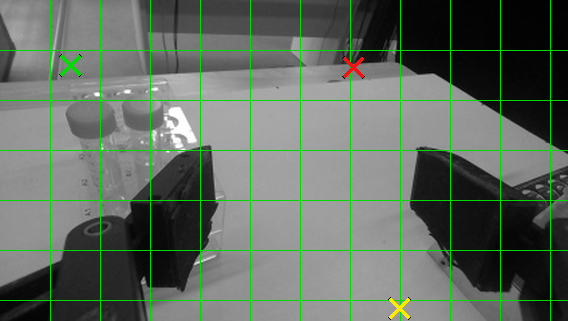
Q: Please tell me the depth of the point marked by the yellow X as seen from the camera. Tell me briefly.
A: 23 centimetres from the camera.
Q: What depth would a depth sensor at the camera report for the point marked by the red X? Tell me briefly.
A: 63 centimetres, roughly.
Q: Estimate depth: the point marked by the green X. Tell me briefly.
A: Roughly 164 centimetres from the viewpoint.
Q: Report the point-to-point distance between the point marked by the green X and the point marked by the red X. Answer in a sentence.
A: It comes to 173 centimetres.
